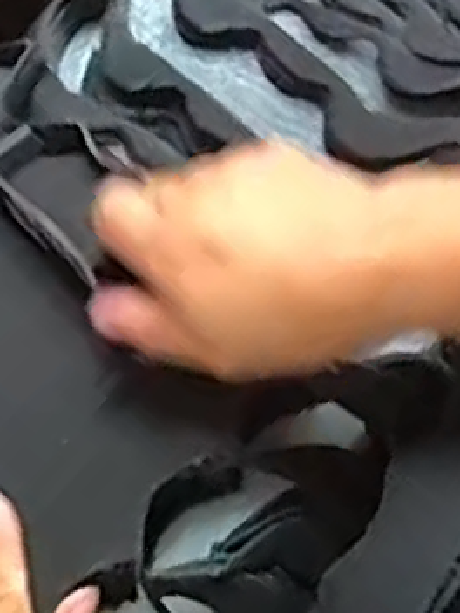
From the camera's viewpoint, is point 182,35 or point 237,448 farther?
point 182,35

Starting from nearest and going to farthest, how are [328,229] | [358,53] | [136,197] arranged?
[328,229] < [136,197] < [358,53]

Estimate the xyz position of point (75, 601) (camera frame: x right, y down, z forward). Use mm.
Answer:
(-60, 117, 432)

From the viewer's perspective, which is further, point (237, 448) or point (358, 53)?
point (358, 53)

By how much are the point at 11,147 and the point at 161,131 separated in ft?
0.25

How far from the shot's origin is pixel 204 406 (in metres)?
0.45

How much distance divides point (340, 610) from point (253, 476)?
3.00 inches

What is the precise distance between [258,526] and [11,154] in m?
0.21

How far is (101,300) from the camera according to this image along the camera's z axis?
427mm

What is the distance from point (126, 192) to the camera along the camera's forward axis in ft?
1.39

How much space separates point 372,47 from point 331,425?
0.21m

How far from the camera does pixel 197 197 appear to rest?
406mm

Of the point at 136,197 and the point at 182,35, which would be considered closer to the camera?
the point at 136,197

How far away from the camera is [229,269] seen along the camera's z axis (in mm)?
384

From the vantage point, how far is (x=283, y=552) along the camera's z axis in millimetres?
441

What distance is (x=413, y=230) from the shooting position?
370 millimetres

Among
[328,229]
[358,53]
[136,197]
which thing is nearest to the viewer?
[328,229]

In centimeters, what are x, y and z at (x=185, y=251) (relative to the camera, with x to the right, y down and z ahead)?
(-1.6, -2.0, 39.1)

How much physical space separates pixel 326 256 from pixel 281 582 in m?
0.14

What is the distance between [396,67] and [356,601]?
26.7cm

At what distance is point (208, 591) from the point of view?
42.8cm

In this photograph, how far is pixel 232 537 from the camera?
1.460ft

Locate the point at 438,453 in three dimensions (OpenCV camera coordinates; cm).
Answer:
(8.3, 5.9, 42.1)
